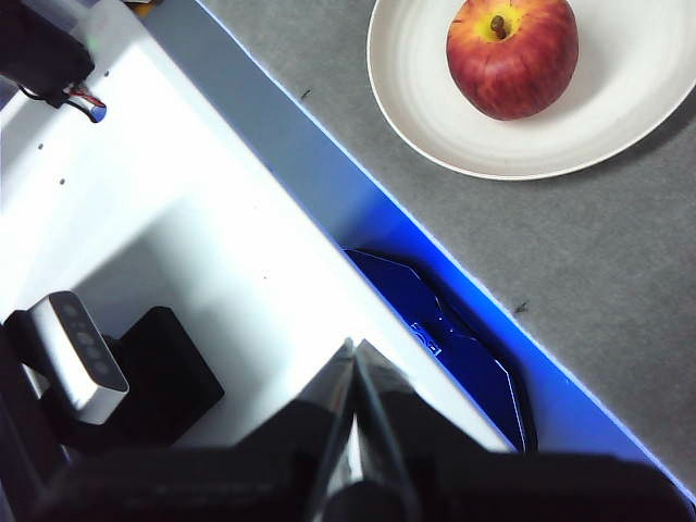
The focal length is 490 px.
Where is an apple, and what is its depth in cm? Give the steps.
Position in the image: (511, 48)
Endpoints: (448, 59), (576, 59)
Span in the image = 576 − 448 = 128 px
Actual span ≈ 6.7 cm
Depth = focal length × actual span ÷ span in the image = 490 × 6.7 ÷ 128 = 25.6 cm
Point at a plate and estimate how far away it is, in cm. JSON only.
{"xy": [634, 75], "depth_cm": 28.5}
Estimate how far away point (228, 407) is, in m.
0.346
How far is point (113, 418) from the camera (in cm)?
30.9
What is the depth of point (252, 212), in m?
0.363
